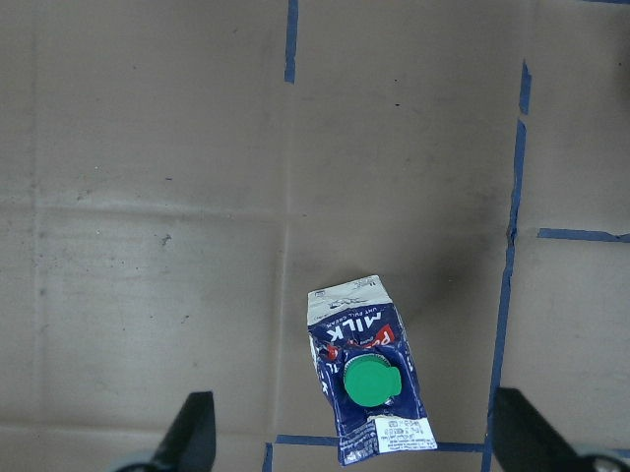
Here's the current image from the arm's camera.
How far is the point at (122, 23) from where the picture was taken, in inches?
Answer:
The point at (122, 23) sits about 17.4 in away.
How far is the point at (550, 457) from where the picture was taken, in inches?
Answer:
The point at (550, 457) sits about 4.3 in away.
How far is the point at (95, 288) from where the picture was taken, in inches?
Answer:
The point at (95, 288) sits about 18.4 in away.
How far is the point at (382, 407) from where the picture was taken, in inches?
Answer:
The point at (382, 407) sits about 11.8 in away.
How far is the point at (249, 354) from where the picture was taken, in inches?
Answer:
The point at (249, 354) sits about 18.9 in away.
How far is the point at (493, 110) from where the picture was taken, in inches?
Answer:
The point at (493, 110) sits about 18.1 in away.
